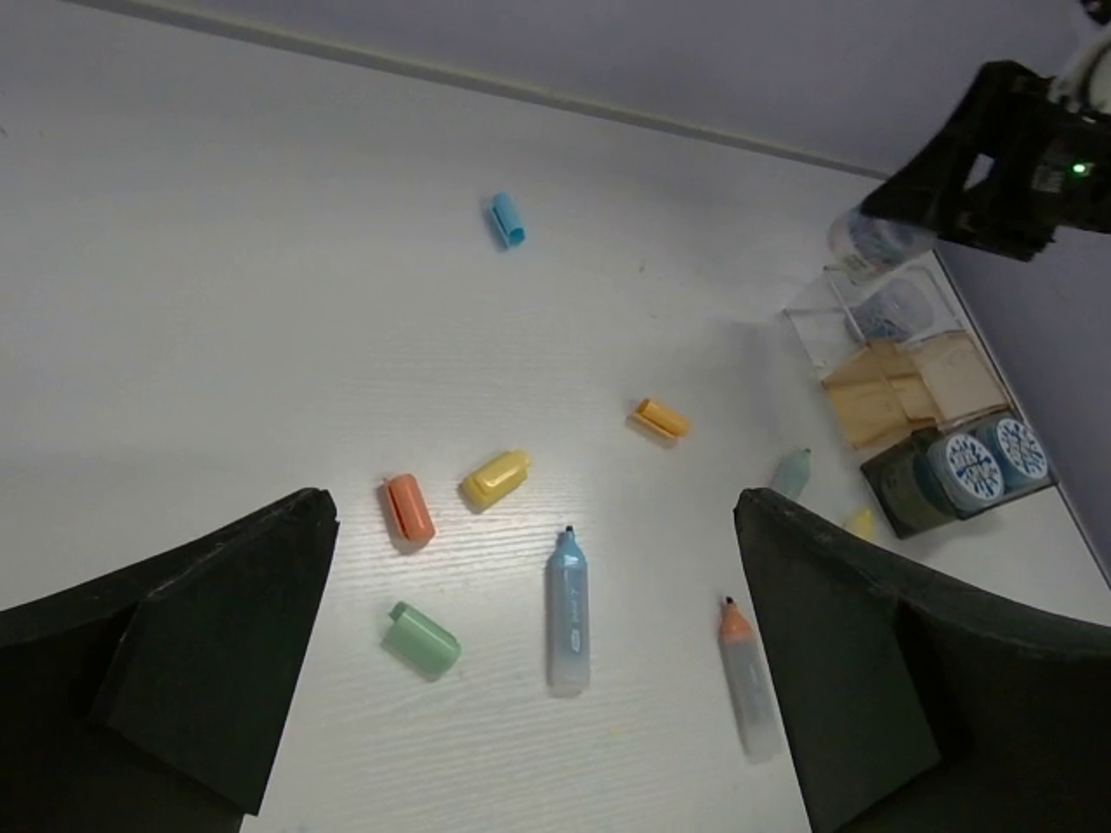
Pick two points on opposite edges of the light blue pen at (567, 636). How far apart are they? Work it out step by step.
Real size ≈ 10.5 cm
Opposite edges: (567, 526), (567, 696)
Apparent size = 696 − 526 = 170 px
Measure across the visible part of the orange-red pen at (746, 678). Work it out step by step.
Real size ≈ 10.6 cm
Opposite edges: (729, 597), (765, 761)
Apparent size = √((765 − 729)² + (761 − 597)²) = 168 px
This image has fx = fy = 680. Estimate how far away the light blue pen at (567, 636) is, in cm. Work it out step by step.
Depth = focal length × real size ÷ apparent size = 680 × 10.5 ÷ 170 = 42.0 cm
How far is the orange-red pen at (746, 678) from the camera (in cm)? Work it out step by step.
Depth = focal length × real size ÷ apparent size = 680 × 10.6 ÷ 168 = 42.9 cm
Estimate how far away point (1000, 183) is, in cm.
40.7
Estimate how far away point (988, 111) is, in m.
0.402
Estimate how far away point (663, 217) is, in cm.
64.8
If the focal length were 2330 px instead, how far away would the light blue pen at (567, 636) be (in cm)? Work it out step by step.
Depth = focal length × real size ÷ apparent size = 2330 × 10.5 ÷ 170 = 143.9 cm
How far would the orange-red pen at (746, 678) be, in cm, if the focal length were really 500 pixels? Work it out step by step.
Depth = focal length × real size ÷ apparent size = 500 × 10.6 ÷ 168 = 31.5 cm
